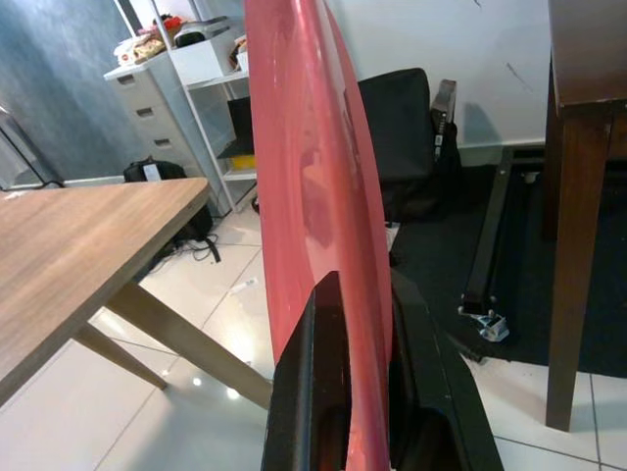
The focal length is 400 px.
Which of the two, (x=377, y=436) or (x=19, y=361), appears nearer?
(x=377, y=436)

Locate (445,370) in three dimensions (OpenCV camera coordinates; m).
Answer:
(0.022, 0.024, 0.069)

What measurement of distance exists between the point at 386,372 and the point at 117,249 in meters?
0.402

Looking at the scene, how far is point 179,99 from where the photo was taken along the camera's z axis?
58.98 inches

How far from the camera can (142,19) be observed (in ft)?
5.290

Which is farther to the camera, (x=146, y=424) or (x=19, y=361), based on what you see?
(x=146, y=424)

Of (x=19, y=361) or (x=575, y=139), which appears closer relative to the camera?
(x=19, y=361)

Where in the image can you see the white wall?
(469, 59)

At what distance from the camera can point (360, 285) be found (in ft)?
0.226

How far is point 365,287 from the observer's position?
2.72 inches

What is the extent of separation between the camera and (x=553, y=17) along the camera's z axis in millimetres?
595

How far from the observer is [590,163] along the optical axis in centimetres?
40.7

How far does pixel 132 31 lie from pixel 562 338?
185.6 cm

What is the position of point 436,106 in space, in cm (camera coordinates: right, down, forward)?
(33.8, -34.7, 111.8)

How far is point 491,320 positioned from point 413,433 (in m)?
0.883

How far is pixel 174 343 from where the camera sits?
1.766 feet

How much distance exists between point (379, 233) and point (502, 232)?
111.5 centimetres

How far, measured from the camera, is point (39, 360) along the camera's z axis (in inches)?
12.31
